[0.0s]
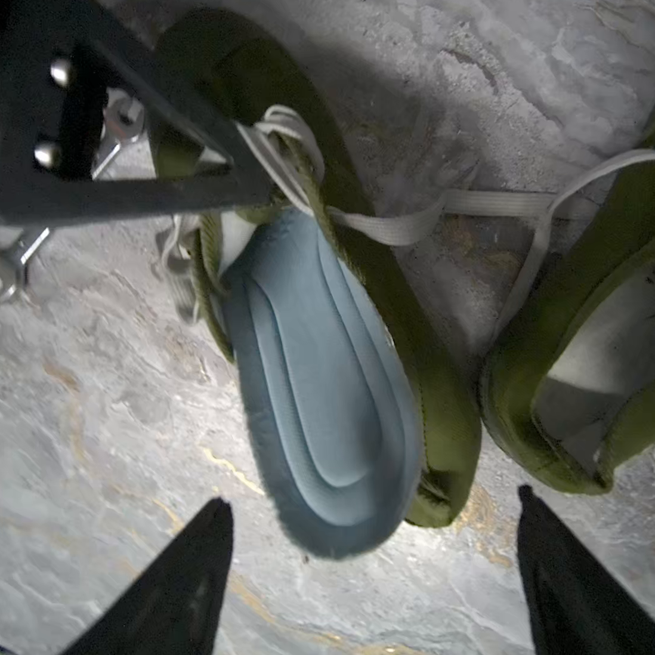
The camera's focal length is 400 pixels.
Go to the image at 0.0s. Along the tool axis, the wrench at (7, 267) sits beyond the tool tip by 16.7 cm.
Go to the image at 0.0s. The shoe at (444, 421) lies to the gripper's right.
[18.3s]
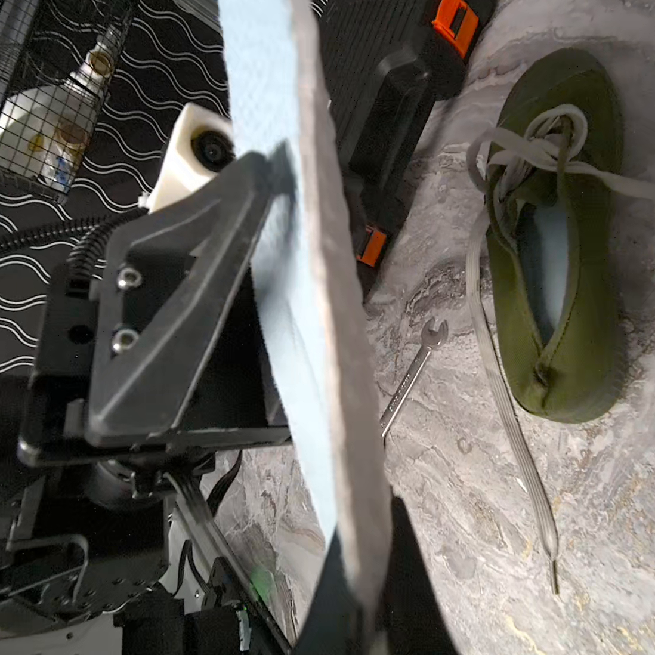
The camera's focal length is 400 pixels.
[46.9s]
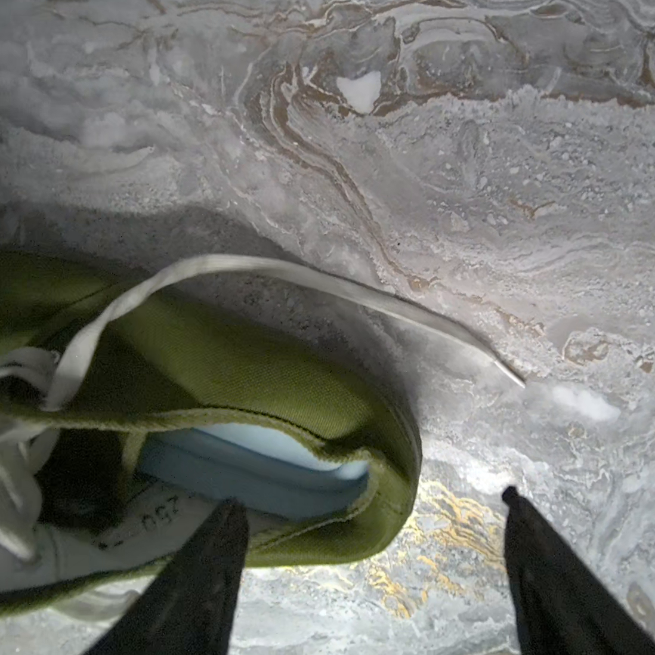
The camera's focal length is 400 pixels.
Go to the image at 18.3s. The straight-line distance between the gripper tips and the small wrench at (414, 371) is 28.5 cm.
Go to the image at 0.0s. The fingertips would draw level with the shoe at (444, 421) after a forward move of 7.4 cm.
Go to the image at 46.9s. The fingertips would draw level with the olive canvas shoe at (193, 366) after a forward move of 6.7 cm.
